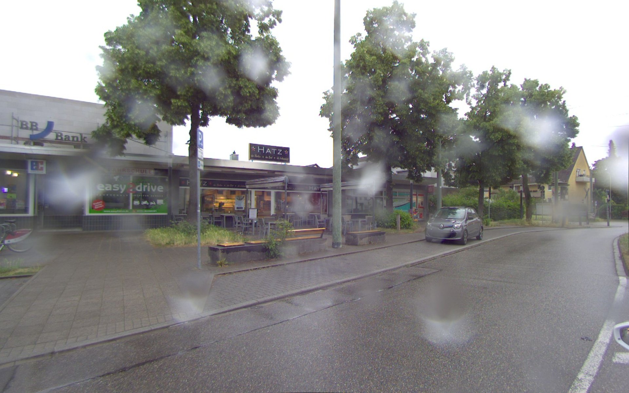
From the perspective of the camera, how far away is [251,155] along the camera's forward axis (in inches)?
785

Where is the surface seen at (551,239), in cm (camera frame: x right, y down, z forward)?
(598, 99, 823)

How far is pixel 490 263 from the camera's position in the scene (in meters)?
8.58

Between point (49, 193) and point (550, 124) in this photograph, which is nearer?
point (49, 193)

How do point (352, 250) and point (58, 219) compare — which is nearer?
point (352, 250)

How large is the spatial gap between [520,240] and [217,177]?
16416 millimetres

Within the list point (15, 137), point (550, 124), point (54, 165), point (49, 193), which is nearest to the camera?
point (15, 137)

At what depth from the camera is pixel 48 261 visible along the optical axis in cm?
799

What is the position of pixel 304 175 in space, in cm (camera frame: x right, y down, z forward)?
(-87, -161, 2323)

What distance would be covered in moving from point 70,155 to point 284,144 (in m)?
11.3

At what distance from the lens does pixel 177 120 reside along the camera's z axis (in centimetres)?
1130

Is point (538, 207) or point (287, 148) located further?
point (538, 207)

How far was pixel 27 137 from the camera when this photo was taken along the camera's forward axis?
1438cm

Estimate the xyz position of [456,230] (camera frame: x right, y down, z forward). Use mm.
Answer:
(5747, 1267, 13324)

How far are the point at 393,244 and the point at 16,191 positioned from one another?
20.2 m

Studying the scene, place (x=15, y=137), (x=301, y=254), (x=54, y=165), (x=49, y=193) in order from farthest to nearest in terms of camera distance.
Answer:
(x=49, y=193)
(x=54, y=165)
(x=15, y=137)
(x=301, y=254)

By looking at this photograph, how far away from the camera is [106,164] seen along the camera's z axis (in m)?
16.9

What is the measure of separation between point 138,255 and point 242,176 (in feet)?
39.9

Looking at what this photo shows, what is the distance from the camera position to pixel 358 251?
1043 centimetres

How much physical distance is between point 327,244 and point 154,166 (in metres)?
11.9

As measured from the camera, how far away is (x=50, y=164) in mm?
15692

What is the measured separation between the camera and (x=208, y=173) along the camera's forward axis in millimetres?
19644

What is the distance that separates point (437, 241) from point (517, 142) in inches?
539
